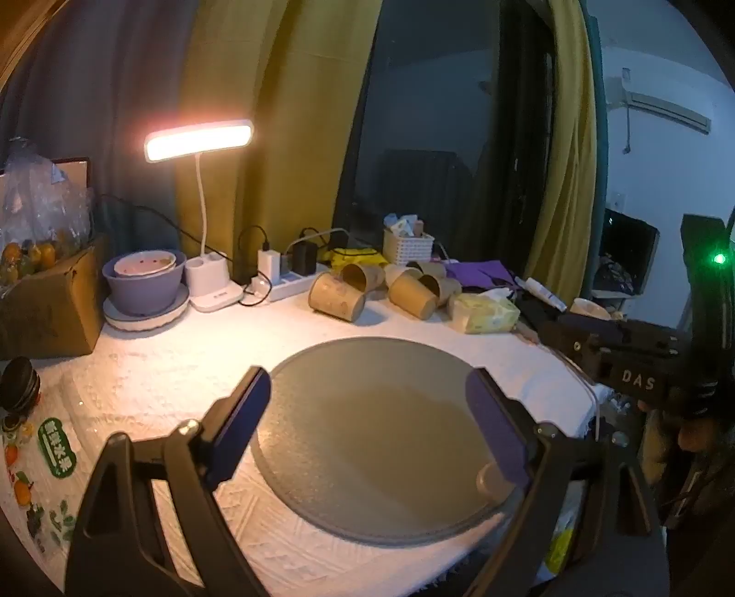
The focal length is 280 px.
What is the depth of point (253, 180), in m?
0.491
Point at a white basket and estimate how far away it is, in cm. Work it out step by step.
Pixel: (399, 249)
Endpoints: (383, 246), (431, 251)
Span in pixels = sqrt((431 - 383)**2 + (251 - 246)**2) = 48 px
Real span ~ 12.1 cm
Distance from the camera = focal length * real span / span in pixels = 280 * 12.1 / 48 = 70.6 cm
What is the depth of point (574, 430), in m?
0.272
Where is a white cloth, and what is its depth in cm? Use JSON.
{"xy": [144, 382], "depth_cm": 26.0}
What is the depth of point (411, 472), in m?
0.229
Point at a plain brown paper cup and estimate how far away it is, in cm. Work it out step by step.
Pixel: (330, 295)
Endpoints: (329, 314), (345, 282)
Span in pixels = sqrt((345 - 329)**2 + (314 - 282)**2) = 36 px
Real span ~ 6.0 cm
Distance from the camera = focal length * real span / span in pixels = 280 * 6.0 / 36 = 46.7 cm
